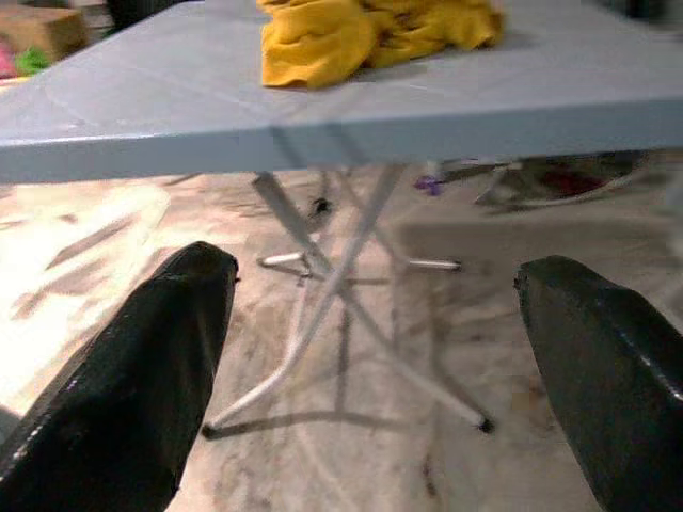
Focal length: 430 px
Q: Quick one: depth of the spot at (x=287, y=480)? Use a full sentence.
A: From where the picture was taken, the spot at (x=287, y=480) is about 83.1 centimeters away.
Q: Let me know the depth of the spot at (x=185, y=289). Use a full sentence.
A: Looking through the camera, the spot at (x=185, y=289) is about 7.2 centimeters away.
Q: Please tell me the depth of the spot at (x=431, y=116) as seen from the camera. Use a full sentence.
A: The spot at (x=431, y=116) lies at roughly 33.8 centimeters from the camera.
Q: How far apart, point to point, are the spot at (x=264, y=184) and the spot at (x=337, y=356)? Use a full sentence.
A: distance from the spot at (x=264, y=184) to the spot at (x=337, y=356) is roughly 52.9 centimeters
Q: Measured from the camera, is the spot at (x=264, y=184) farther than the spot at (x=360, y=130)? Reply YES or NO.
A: YES.
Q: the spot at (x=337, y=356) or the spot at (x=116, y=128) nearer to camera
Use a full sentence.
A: From the camera's viewpoint, the closer of the spot at (x=337, y=356) and the spot at (x=116, y=128) is the spot at (x=116, y=128).
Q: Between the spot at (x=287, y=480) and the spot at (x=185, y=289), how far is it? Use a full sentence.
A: As the crow flies, the spot at (x=185, y=289) to the spot at (x=287, y=480) is 87.7 centimeters.
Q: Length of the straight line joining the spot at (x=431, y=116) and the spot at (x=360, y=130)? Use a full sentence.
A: A straight line from the spot at (x=431, y=116) to the spot at (x=360, y=130) would be 5.7 centimeters long.
